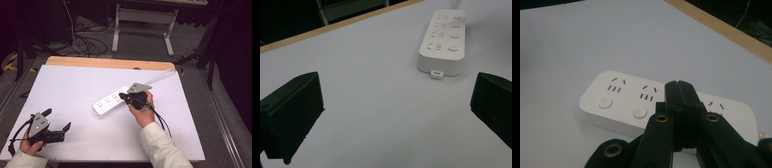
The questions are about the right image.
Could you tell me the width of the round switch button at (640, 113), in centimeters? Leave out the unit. 1.5
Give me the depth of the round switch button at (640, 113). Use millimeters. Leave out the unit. 168
